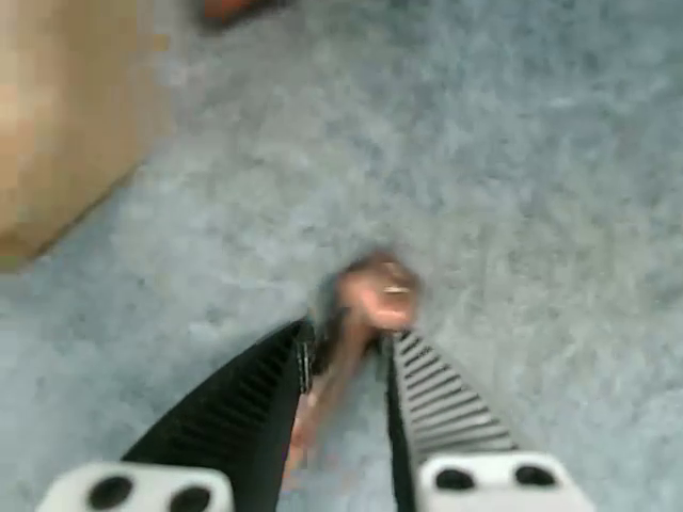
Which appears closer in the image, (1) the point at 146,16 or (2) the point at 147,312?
(1) the point at 146,16

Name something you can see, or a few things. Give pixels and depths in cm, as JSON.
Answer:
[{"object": "copper bolt", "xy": [368, 299], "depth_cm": 12.0}]

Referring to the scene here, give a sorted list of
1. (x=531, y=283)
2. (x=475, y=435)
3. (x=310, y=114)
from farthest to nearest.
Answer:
(x=531, y=283)
(x=310, y=114)
(x=475, y=435)

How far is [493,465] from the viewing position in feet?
0.249

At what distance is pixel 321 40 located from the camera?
0.331ft

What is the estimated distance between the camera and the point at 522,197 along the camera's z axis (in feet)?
0.386

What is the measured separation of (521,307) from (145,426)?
11.0cm

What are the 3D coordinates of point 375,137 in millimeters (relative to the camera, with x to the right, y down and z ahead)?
(7, -27, 110)

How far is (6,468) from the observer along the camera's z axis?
5.52 inches

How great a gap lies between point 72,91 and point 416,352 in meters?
0.093

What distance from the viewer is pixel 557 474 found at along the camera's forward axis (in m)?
0.073

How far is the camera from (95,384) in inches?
5.14

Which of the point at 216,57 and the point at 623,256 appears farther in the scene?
the point at 623,256

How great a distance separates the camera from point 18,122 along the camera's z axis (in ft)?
0.332

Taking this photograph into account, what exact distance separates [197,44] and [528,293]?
10.0cm

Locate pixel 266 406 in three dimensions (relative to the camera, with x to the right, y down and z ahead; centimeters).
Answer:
(-1.5, 3.0, 9.6)

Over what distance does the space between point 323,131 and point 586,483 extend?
0.468 feet

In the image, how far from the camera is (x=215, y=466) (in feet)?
0.262
